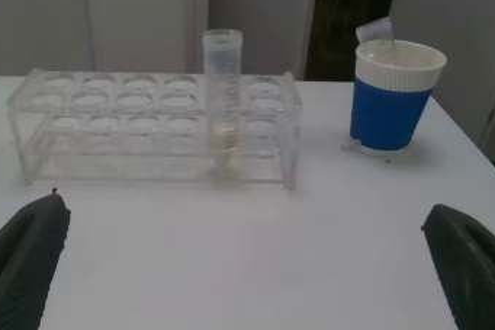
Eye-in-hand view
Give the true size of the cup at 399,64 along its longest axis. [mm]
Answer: 103 mm
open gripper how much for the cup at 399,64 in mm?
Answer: 62 mm
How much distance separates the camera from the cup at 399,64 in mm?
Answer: 435 mm
